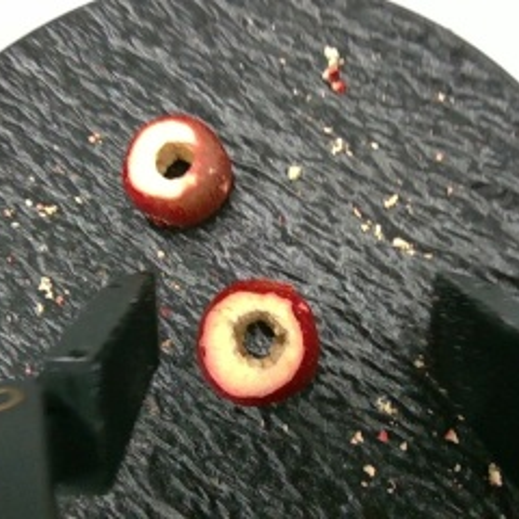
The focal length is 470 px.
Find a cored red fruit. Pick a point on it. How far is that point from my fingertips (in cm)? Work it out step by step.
Where the fingertips would meet: pixel (288, 294), depth ~ 11.2 cm
Cored red fruit: pixel (254, 377), depth ~ 11.0 cm
Ahead = object depth - fingertip depth = 11.0 - 11.2 = -0.2 cm
Right of the fingertips ~ -0.8 cm
Down from the fingertips ~ 1.9 cm
Distance = sqrt(ahead**2 + right**2 + down**2) = sqrt((-0.2)**2 + (-0.8)**2 + 1.9**2) = 2.1 cm
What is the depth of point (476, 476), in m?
0.113
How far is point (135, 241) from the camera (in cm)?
13.9
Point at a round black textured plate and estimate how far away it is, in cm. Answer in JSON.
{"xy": [453, 143], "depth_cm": 12.6}
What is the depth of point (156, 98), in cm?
14.1
